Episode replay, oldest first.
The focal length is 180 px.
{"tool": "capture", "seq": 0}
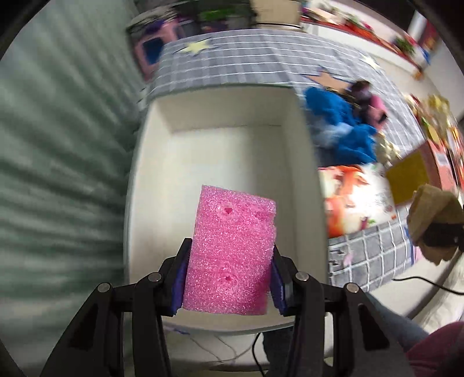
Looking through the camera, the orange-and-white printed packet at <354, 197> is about 19 cm away.
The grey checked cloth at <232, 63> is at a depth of 34 cm.
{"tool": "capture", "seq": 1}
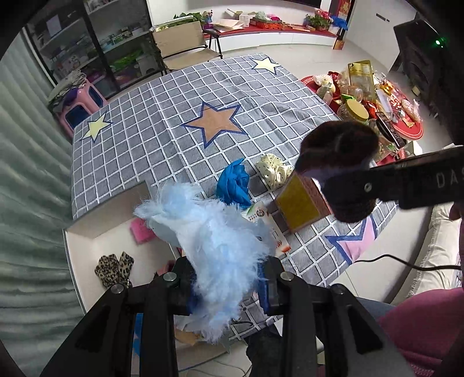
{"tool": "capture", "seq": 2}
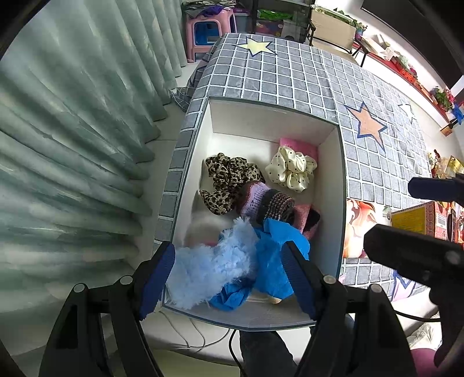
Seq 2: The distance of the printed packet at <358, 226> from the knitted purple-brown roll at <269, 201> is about 15 cm.
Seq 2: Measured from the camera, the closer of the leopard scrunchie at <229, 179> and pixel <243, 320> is pixel <243, 320>.
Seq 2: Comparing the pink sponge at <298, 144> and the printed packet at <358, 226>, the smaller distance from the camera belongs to the printed packet.
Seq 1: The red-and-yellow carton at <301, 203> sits 24 cm from the camera.
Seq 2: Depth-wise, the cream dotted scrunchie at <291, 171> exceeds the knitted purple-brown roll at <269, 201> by 4 cm.
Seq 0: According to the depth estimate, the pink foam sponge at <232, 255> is 9 cm from the camera.
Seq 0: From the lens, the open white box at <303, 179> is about 21 cm away.
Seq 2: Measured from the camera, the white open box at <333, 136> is 23 cm away.
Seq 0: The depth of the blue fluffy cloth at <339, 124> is 23 cm.
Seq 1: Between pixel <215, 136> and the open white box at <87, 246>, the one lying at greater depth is pixel <215, 136>.
